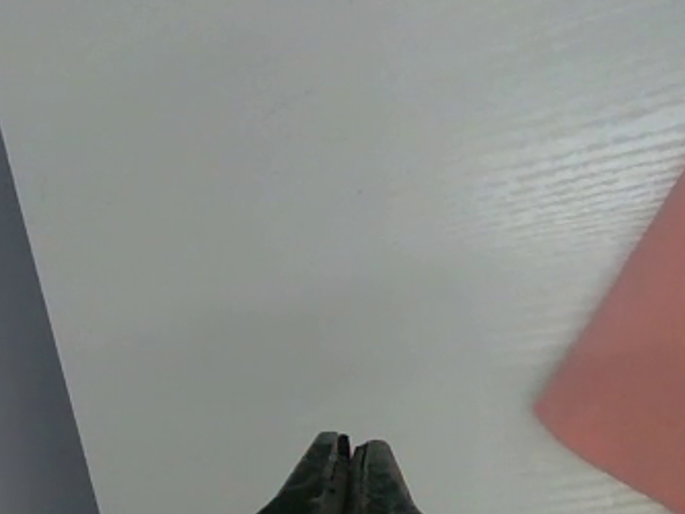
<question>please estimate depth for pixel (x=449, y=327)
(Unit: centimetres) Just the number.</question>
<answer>27.0</answer>
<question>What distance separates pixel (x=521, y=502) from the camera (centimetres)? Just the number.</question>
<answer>26.2</answer>
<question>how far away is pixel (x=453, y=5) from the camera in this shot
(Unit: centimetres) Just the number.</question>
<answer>26.3</answer>
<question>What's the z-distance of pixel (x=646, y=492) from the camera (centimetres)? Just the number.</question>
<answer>24.2</answer>
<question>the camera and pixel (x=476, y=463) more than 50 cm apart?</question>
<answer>No</answer>
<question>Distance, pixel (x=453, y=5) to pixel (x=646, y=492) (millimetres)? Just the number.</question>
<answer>165</answer>
